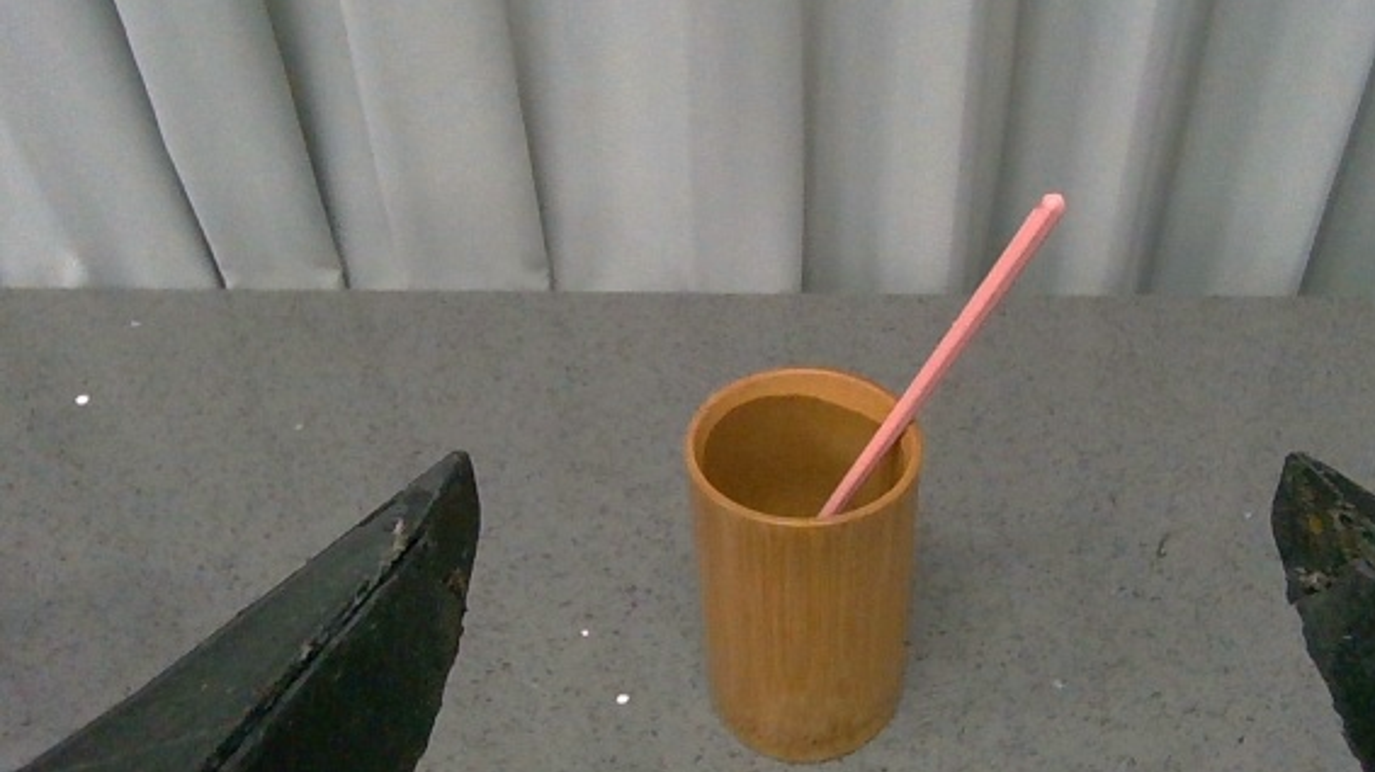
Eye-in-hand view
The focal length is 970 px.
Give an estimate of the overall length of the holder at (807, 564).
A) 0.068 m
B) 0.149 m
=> B
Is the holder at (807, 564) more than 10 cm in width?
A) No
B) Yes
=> A
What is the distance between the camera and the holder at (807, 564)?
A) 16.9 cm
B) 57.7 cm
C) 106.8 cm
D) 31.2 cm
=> D
